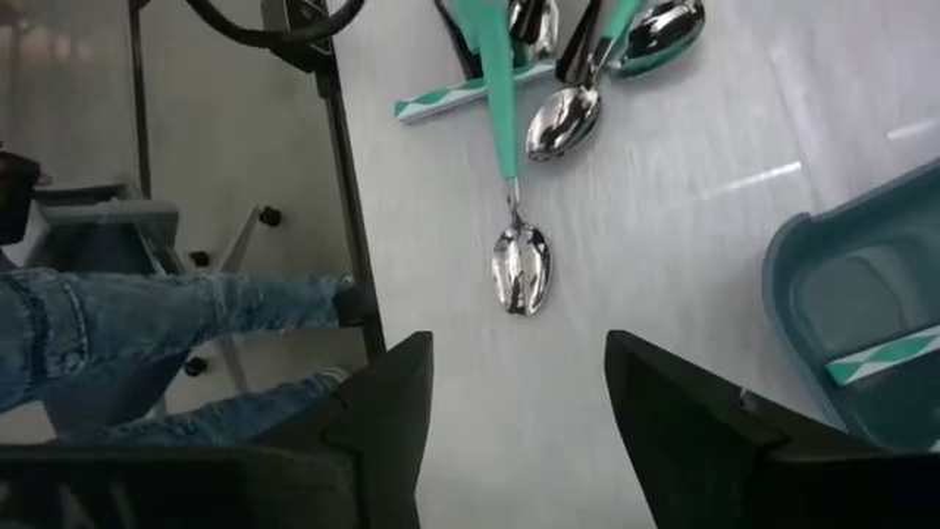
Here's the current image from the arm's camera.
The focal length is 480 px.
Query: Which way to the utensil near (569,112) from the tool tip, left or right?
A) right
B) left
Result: A)
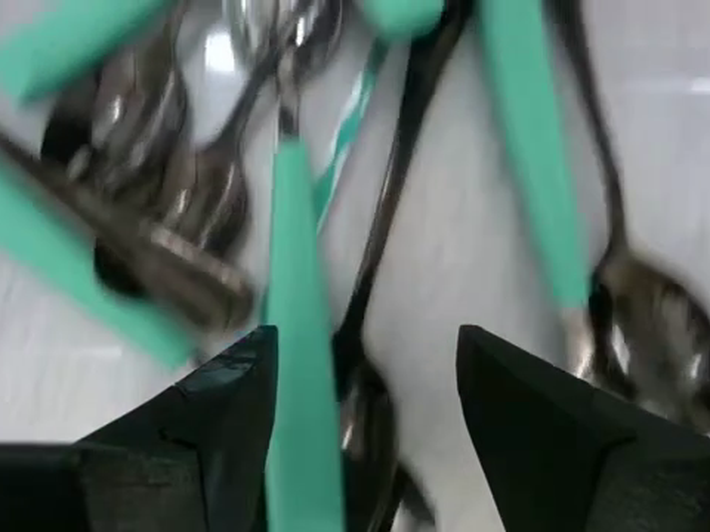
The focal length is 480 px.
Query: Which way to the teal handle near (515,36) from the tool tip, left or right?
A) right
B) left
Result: A)
